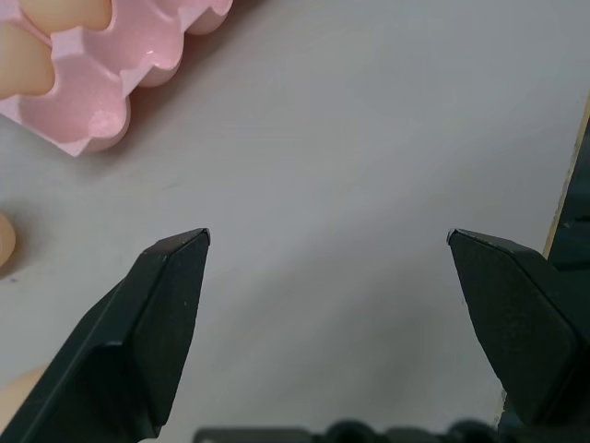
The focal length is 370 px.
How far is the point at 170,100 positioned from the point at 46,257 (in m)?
0.101

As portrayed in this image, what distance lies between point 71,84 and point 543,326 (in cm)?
21.0

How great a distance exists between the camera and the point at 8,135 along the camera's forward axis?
0.195 metres

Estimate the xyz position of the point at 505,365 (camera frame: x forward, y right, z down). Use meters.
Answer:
(0.077, 0.045, 0.031)

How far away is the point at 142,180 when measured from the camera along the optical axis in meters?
0.180

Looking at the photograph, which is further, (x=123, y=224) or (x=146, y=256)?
(x=123, y=224)

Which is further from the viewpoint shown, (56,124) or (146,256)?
(56,124)

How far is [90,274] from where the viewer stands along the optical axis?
0.162 meters

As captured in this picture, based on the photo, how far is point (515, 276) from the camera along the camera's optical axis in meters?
0.074

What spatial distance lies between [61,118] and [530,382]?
0.673ft

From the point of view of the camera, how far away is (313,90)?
7.77 inches

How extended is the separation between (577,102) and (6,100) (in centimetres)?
28.0

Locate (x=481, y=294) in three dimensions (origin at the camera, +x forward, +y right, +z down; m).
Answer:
(0.087, 0.045, 0.017)

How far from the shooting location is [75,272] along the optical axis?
16.3 centimetres

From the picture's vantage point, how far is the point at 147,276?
6.9 centimetres

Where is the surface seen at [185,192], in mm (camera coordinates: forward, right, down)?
(176, -53, -15)

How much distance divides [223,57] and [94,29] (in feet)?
0.218

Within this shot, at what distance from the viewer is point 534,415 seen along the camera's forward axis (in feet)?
0.222

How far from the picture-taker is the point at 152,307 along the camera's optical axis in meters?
0.064

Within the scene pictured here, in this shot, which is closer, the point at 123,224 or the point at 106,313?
the point at 106,313

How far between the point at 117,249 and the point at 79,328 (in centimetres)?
11.3
